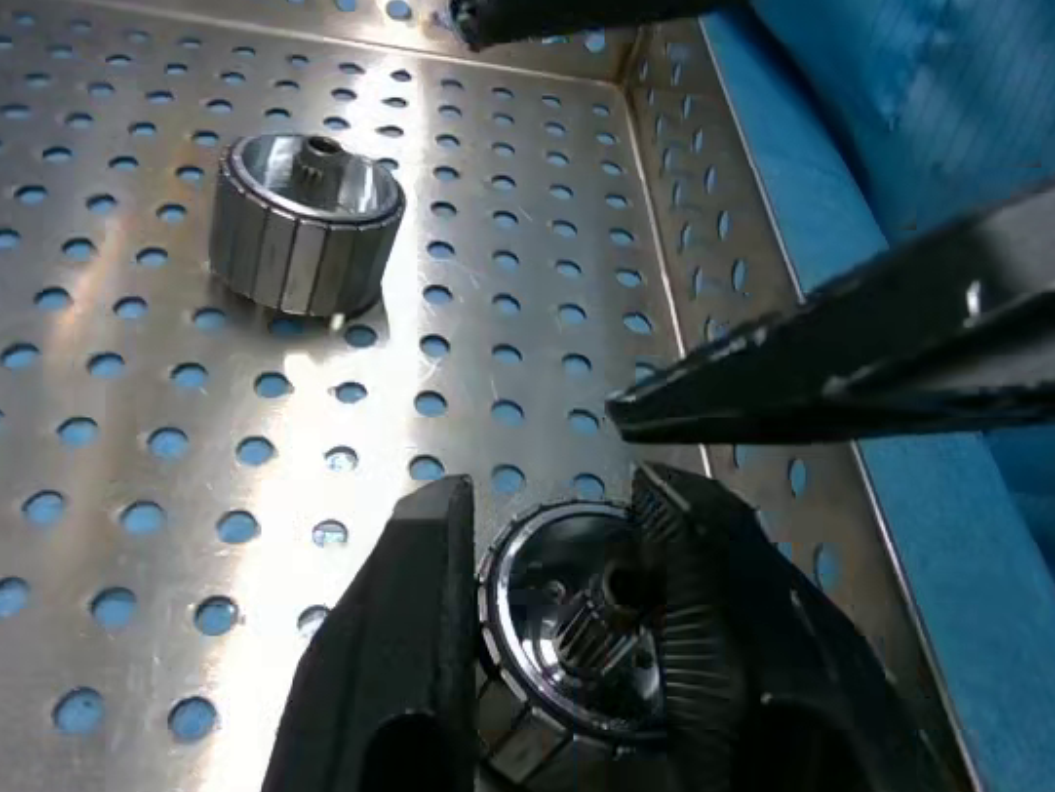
Let me know whether the metal roller at pixel (309,211) exceeds 2 centimetres in width. True or false?
True.
